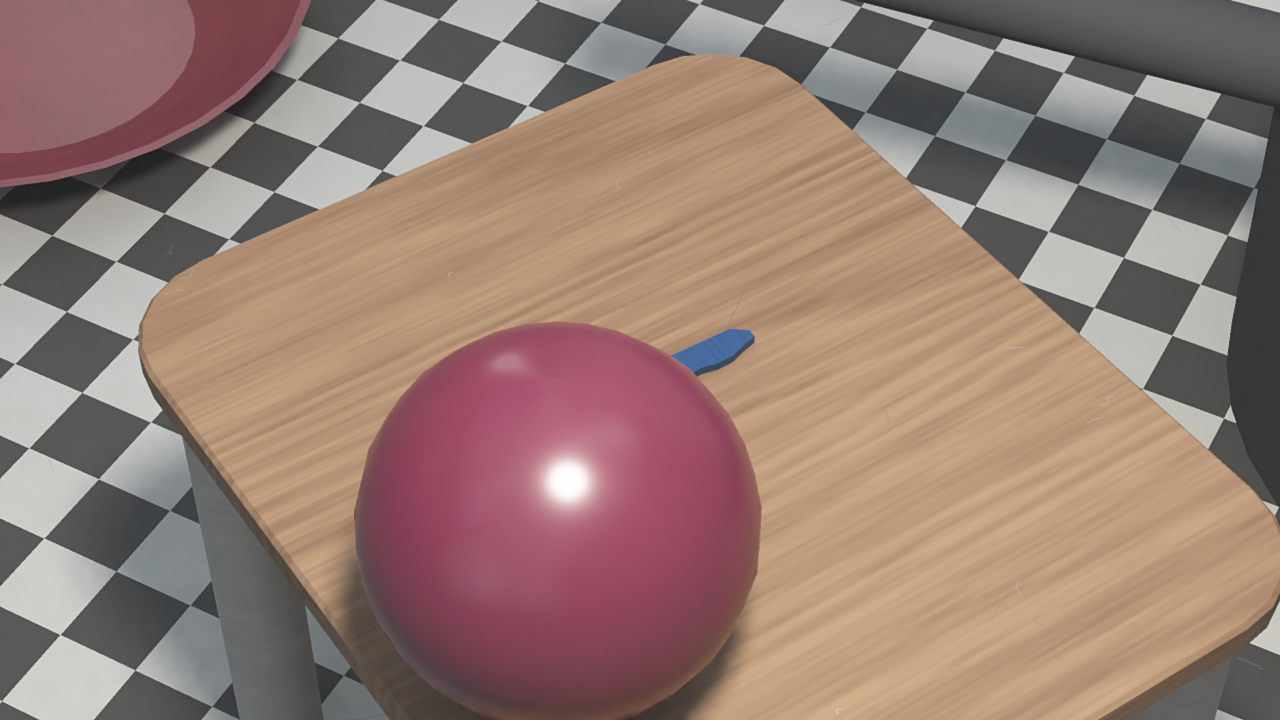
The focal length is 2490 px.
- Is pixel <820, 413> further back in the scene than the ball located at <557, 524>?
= Yes.
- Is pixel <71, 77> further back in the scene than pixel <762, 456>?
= Yes.
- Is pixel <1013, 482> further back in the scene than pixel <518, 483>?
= Yes.
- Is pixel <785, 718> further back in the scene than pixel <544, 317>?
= No.
